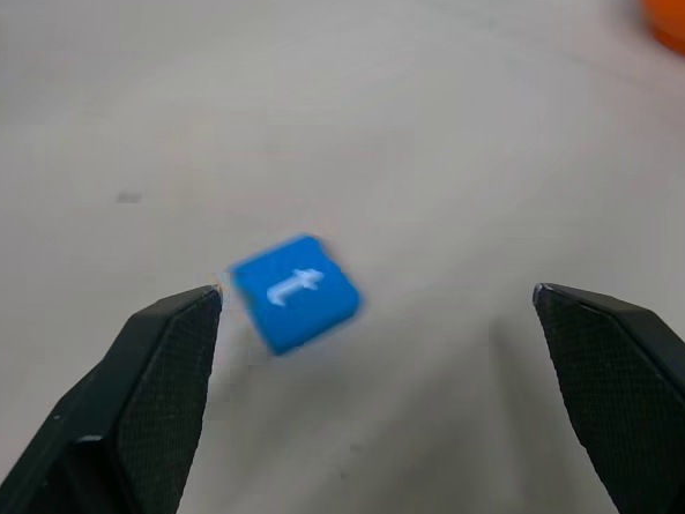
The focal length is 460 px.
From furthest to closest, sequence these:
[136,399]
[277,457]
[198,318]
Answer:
[277,457] > [198,318] > [136,399]

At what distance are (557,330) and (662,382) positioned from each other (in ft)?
0.101

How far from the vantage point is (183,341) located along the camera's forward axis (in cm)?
7.7

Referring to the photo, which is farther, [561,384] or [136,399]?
[561,384]

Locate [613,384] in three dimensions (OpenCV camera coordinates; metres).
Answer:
(0.044, 0.021, 0.074)

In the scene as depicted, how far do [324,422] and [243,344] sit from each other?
0.035 meters

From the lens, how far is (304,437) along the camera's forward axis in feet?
0.394

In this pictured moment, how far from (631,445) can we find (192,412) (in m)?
0.072

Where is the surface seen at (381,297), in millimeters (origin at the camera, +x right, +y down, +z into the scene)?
(13, 13, 149)

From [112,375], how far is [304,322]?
74mm

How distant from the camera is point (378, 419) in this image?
12.4cm

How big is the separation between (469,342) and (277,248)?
0.066 m

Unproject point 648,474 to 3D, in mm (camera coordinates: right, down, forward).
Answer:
(45, 32, 66)

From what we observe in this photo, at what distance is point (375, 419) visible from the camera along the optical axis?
4.90 inches

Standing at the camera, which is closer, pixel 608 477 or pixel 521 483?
pixel 608 477

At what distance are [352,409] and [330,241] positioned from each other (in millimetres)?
60

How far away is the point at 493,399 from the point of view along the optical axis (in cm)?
12.3

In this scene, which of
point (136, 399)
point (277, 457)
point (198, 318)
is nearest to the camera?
point (136, 399)

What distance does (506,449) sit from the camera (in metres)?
0.114

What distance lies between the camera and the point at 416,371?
13.3cm

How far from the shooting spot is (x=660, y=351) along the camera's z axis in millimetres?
67

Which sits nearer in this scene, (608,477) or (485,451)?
(608,477)

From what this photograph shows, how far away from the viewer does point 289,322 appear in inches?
5.23
